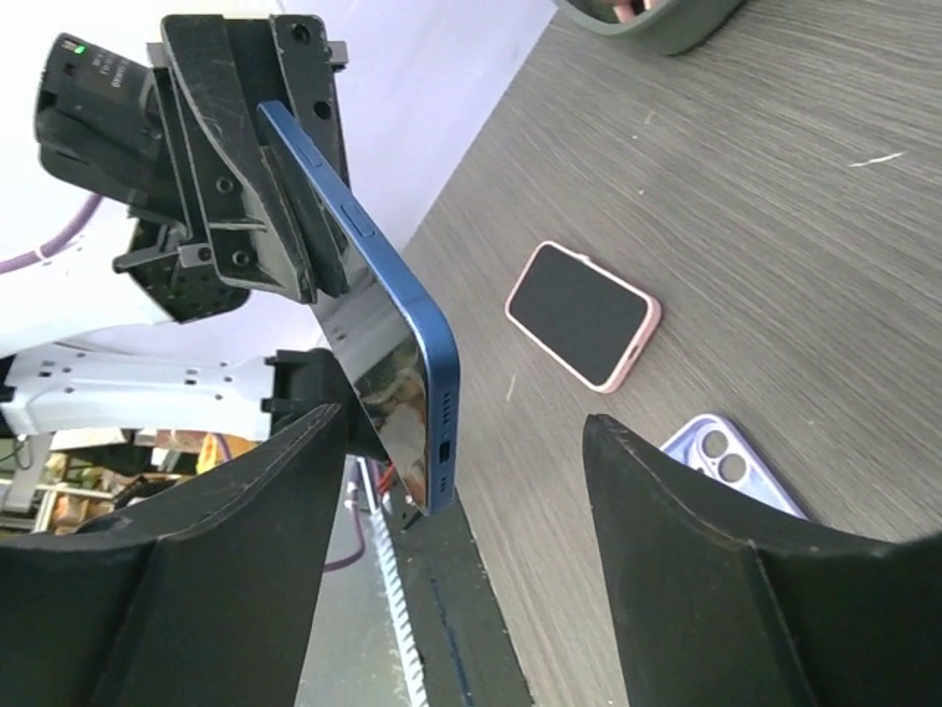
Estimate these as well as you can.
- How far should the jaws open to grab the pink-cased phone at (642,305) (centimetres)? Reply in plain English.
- Measured across, the pink-cased phone at (642,305) comes to 7.6 centimetres.
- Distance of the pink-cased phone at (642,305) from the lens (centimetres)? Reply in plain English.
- The pink-cased phone at (642,305) sits 38.7 centimetres from the camera.
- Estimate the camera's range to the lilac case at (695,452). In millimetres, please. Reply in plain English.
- In this image, the depth of the lilac case at (695,452) is roughly 337 millimetres.
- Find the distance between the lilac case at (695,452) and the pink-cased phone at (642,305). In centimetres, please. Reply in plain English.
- distance from the lilac case at (695,452) to the pink-cased phone at (642,305) is roughly 10.5 centimetres
